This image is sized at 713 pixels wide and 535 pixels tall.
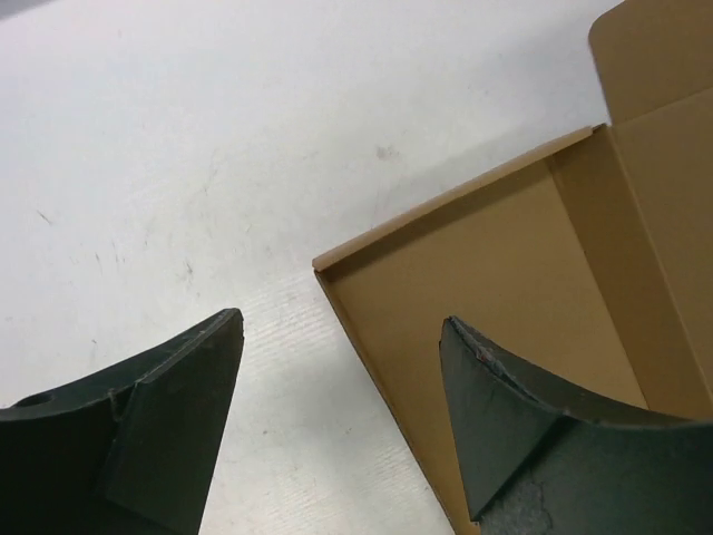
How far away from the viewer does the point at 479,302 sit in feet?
1.15

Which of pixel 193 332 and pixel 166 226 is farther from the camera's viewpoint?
pixel 166 226

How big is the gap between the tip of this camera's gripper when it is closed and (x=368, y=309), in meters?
0.20

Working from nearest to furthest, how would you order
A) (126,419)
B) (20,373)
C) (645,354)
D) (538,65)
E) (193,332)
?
(126,419) → (193,332) → (645,354) → (20,373) → (538,65)

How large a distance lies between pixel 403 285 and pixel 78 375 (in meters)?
0.27

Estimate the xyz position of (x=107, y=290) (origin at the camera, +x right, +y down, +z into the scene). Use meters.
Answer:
(-0.205, 0.015, 0.361)

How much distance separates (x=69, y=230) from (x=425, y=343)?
312 mm

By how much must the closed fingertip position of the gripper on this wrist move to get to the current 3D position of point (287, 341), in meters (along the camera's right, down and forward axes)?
(-0.049, 0.039, 0.208)

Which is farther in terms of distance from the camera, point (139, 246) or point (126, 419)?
point (139, 246)

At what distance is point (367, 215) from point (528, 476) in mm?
311

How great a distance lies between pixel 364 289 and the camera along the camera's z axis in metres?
0.35

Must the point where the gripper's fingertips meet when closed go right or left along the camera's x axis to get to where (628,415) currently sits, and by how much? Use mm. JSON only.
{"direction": "right", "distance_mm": 48}

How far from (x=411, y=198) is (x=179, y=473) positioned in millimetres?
308

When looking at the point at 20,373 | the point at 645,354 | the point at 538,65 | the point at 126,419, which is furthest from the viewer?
the point at 538,65

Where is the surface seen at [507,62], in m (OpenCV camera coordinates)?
(0.138, -0.189, 0.392)

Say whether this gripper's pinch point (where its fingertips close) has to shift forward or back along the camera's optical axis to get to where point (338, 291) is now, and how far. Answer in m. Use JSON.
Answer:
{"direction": "forward", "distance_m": 0.197}

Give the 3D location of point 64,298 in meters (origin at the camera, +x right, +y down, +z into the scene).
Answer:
(-0.241, 0.021, 0.360)

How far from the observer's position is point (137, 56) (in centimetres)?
38.9

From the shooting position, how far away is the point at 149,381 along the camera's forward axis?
8.6 cm

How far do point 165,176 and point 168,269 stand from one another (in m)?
0.08

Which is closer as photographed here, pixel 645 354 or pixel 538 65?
pixel 645 354

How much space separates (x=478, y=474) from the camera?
0.10 m

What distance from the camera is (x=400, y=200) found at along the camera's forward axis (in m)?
0.37

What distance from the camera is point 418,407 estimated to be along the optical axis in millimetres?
349

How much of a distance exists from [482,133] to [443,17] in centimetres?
11.6

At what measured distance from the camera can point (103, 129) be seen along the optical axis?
38.0 cm

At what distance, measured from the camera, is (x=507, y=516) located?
0.08 m
